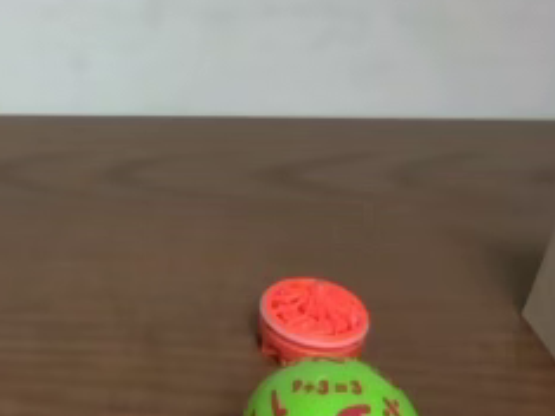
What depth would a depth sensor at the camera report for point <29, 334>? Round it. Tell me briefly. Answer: About 0.37 meters from the camera.
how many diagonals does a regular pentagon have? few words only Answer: Five diagonals
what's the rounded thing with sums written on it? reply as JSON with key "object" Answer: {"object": "ball-like item with maths printed on it"}
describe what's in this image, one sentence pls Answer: A brown wood-grain surface against a pale wall, with a round orange-red object near a bright green rounded object with red markings, and part of a pale object at the right edge.
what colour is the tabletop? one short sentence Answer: The tabletop is brown.
